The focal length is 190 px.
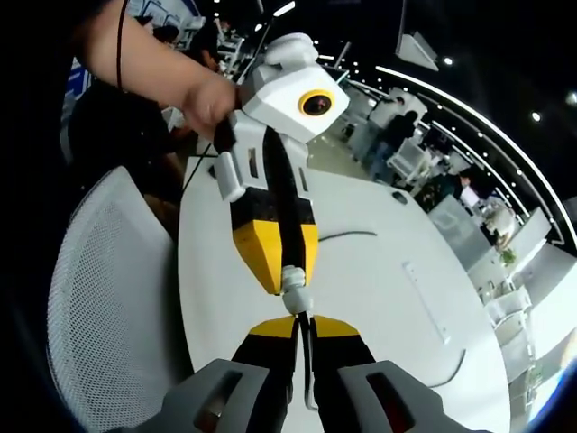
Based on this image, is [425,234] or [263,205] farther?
[425,234]

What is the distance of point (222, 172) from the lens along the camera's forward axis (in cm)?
11.4

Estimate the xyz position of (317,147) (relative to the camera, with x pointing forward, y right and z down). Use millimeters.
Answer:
(3168, 365, -1356)

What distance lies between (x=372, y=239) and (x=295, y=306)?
1.596 feet

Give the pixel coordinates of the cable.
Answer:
(306, 354)

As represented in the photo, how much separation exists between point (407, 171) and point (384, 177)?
594 mm

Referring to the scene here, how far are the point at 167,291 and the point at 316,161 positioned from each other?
8.878 ft

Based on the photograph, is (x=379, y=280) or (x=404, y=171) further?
(x=404, y=171)

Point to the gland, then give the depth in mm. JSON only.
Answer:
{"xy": [296, 284], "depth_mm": 116}

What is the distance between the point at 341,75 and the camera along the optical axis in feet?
1.414

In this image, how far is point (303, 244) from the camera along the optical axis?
0.130 meters

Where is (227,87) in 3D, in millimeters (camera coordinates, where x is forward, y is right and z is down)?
(125, -60, -118)

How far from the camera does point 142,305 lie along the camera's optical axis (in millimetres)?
189

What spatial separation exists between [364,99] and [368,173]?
2390 millimetres

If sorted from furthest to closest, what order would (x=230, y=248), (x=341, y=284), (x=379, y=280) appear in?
(x=379, y=280)
(x=341, y=284)
(x=230, y=248)

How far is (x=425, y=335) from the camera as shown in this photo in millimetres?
352

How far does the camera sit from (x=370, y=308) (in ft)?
1.192

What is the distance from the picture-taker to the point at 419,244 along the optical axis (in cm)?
66.2

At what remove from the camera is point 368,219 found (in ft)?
1.999
